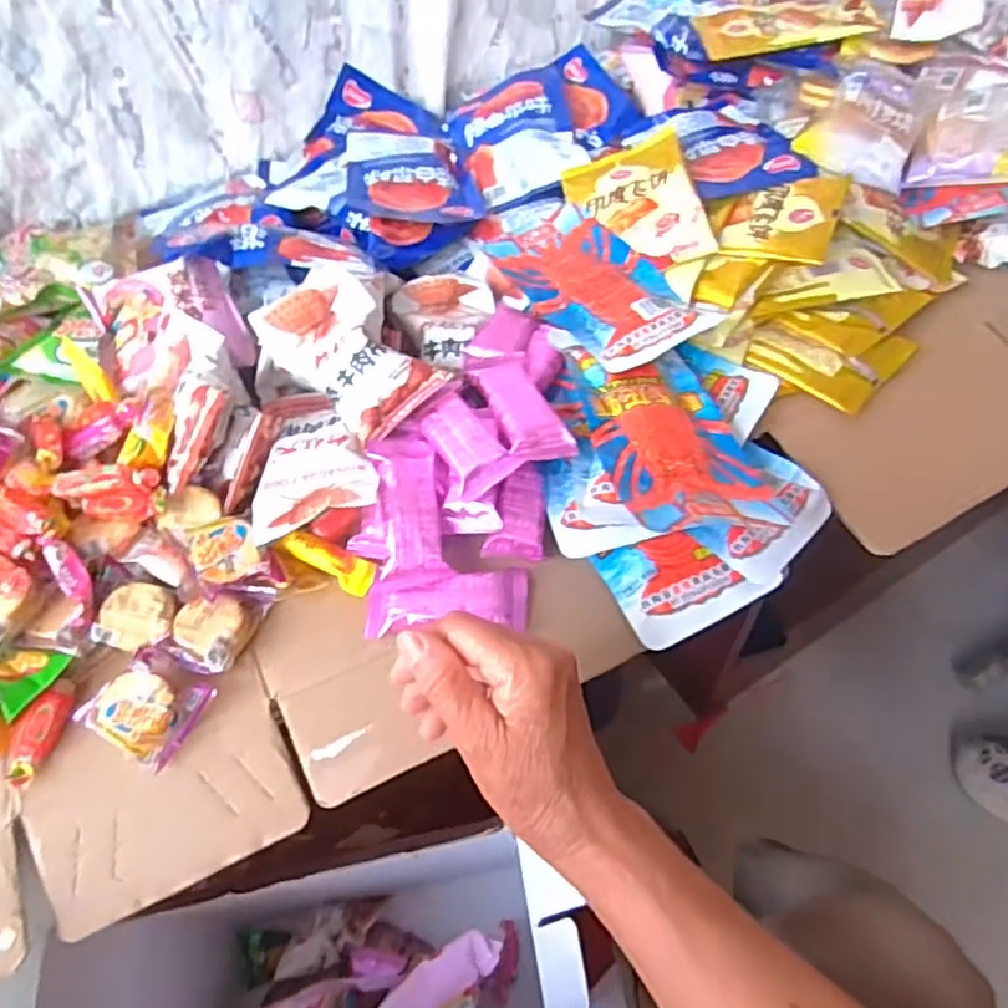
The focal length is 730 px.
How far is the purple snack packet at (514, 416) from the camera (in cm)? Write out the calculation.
Endpoints: (487, 360), (552, 460)
True size ~ 8.0 cm
Size in pixels = sqrt((552 - 487)**2 + (460 - 360)**2) = 119 px
Depth = focal length * true size / size in pixels = 730 * 8.0 / 119 = 49.1 cm
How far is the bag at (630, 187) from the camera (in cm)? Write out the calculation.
Endpoints: (631, 147), (681, 263)
True size ~ 10.6 cm
Size in pixels = sqrt((681 - 631)**2 + (263 - 147)**2) = 126 px
Depth = focal length * true size / size in pixels = 730 * 10.6 / 126 = 61.4 cm
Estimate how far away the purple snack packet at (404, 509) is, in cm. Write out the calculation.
Endpoints: (396, 437), (412, 574)
True size ~ 8.7 cm
Size in pixels = sqrt((412 - 396)**2 + (574 - 437)**2) = 138 px
Depth = focal length * true size / size in pixels = 730 * 8.7 / 138 = 46.0 cm
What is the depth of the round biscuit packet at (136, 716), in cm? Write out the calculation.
Endpoints: (172, 656), (112, 745)
True size ~ 6.1 cm
Size in pixels = sqrt((172 - 112)**2 + (745 - 656)**2) = 107 px
Depth = focal length * true size / size in pixels = 730 * 6.1 / 107 = 41.6 cm
